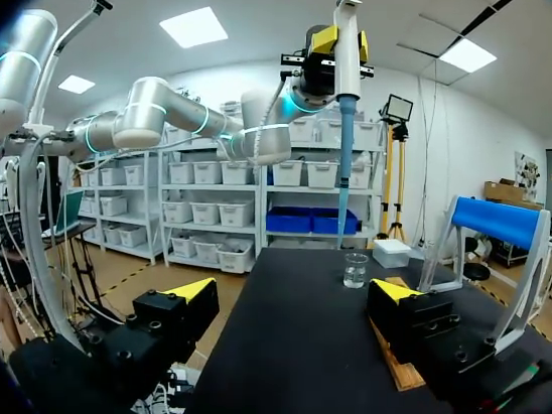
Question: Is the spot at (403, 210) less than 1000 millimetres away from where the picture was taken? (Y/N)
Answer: N

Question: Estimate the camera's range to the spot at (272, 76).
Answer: approximately 234.0 centimetres

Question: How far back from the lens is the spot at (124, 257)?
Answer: approximately 235.4 centimetres

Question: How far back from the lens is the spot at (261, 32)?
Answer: approximately 172.8 centimetres

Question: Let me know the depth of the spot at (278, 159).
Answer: approximately 44.7 centimetres

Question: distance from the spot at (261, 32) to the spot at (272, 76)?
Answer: approximately 66.3 centimetres

